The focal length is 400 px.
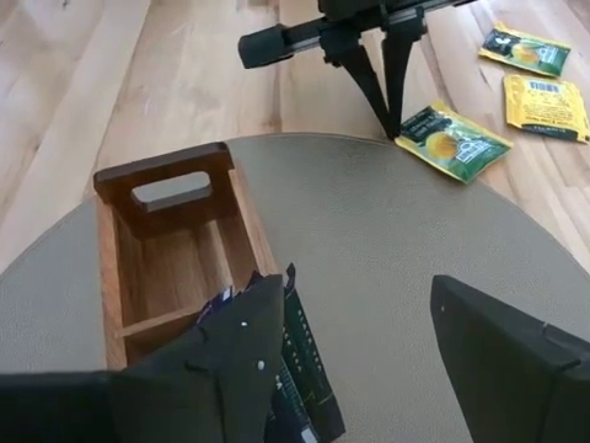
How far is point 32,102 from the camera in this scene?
348mm

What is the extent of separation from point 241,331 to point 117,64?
0.377 meters

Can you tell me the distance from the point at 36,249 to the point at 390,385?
0.229 meters

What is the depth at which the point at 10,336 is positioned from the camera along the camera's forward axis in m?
0.227

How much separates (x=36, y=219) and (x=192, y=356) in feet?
0.867

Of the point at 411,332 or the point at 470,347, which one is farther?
the point at 411,332

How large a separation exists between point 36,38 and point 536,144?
0.467 meters

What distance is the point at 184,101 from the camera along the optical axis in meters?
0.341

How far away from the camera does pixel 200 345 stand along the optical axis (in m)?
0.067

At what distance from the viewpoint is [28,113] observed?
1.114 ft

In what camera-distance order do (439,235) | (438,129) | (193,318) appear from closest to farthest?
(193,318) → (439,235) → (438,129)

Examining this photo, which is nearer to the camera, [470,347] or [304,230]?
[470,347]

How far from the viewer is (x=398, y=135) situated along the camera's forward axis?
0.300 metres

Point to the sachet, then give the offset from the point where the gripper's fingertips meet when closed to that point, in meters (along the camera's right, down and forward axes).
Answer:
(451, 142), offset (0.100, -0.079, 0.186)

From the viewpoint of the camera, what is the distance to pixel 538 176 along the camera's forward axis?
0.278 meters

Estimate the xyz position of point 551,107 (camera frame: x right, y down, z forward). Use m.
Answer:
(0.213, -0.095, 0.315)

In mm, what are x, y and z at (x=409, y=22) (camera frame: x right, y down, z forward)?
(75, -130, 254)

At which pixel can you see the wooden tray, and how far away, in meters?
(170, 240), 0.249 meters

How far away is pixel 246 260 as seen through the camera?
0.238 m
